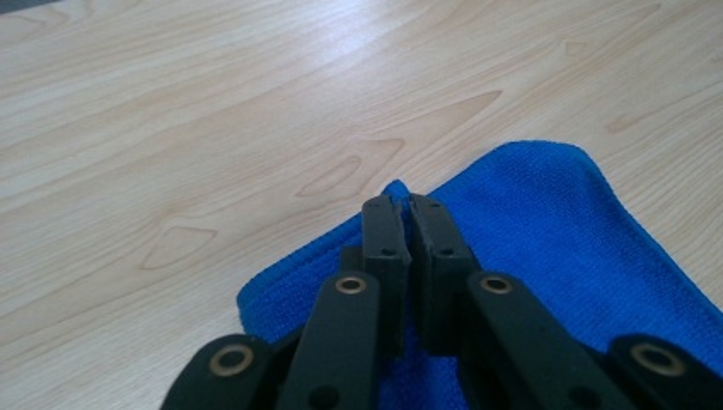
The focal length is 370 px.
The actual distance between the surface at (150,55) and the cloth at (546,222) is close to 22 cm.
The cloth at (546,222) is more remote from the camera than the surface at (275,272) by 4 cm.
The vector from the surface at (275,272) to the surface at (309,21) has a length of 17 cm.
